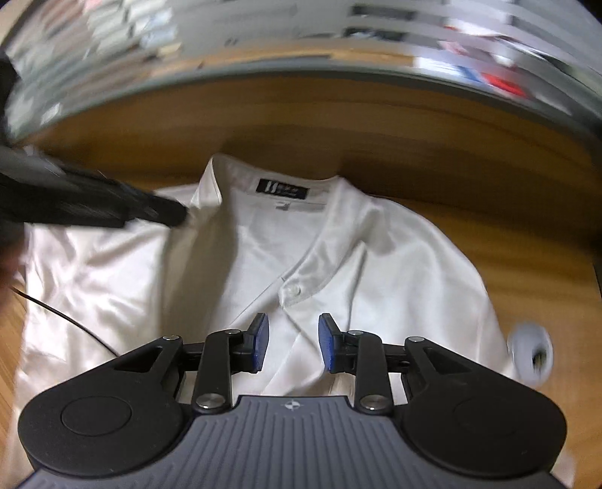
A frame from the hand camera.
Query: Can you tell how far pixel (211, 303) is from the camera, in m?
Result: 0.230m
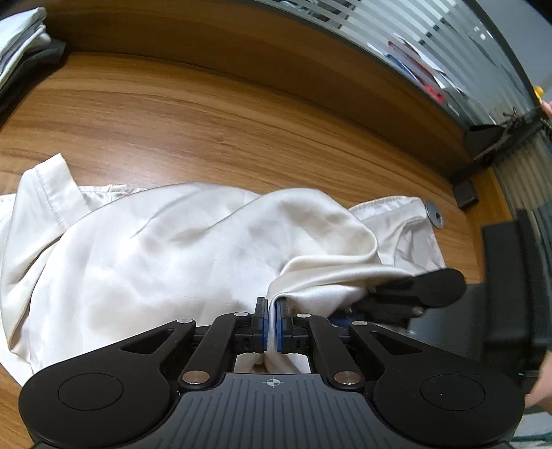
Query: Can you tell how far pixel (300, 157) is from the camera, in m?
Result: 0.318m
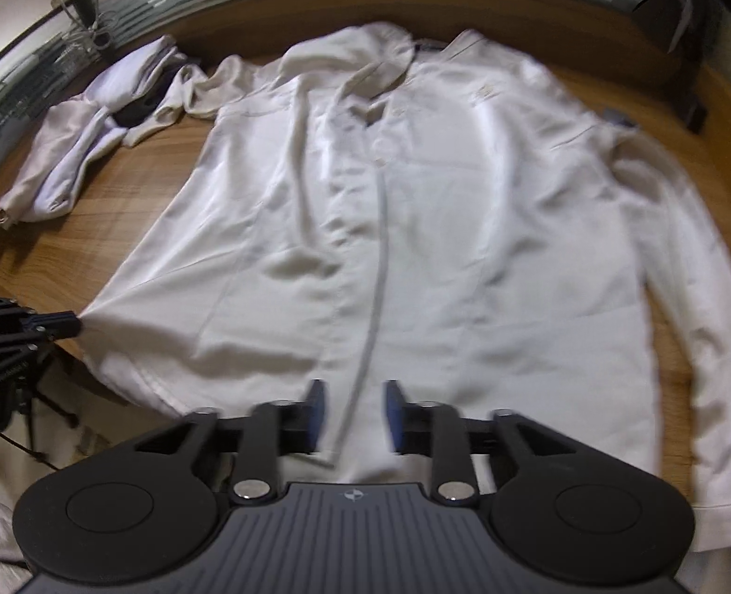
Query: Can you tell how far pixel (363, 297) is from the camera, in m?
Result: 0.256m
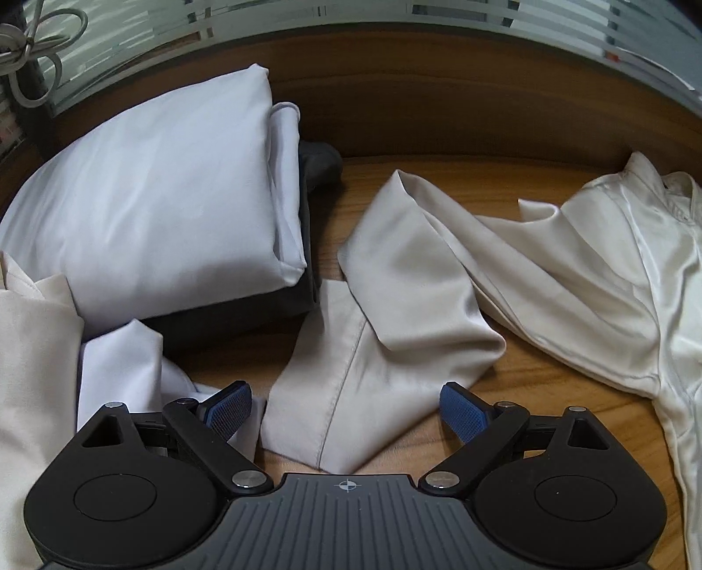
Query: Can you tell how far pixel (617, 337) is from the camera, in m?
Result: 0.171m
